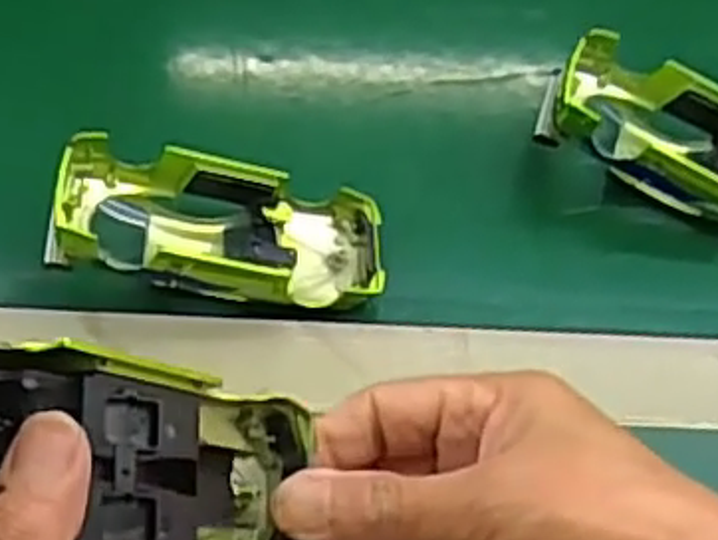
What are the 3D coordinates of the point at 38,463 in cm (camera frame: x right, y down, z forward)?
(-6.7, 4.1, 22.9)

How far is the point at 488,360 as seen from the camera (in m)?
0.44

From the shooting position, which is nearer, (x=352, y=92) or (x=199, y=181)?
(x=199, y=181)

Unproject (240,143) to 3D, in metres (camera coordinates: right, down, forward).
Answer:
(-0.055, -0.059, 0.520)

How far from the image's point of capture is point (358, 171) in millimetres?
515

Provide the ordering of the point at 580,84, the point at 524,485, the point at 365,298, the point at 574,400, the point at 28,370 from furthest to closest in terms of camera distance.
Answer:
the point at 580,84
the point at 365,298
the point at 574,400
the point at 524,485
the point at 28,370

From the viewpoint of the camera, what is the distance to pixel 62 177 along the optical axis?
42.8 centimetres

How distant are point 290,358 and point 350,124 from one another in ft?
0.45

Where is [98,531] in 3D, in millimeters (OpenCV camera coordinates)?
(-59, 59, 246)

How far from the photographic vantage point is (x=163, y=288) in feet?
1.53

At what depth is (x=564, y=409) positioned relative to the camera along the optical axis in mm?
299

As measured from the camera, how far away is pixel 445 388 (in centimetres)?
31.5

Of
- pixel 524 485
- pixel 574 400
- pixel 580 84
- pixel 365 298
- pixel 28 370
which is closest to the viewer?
pixel 28 370

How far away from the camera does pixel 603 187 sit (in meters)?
0.52

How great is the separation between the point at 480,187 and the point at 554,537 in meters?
0.27

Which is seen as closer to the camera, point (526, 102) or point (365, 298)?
point (365, 298)

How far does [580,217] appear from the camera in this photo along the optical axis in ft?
1.71

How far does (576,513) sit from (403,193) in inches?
10.38

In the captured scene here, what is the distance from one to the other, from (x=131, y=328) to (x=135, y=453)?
180mm

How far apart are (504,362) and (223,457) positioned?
0.18 metres

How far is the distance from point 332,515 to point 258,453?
3.1cm

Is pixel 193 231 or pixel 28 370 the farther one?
pixel 193 231

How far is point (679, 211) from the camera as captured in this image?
50.3 centimetres
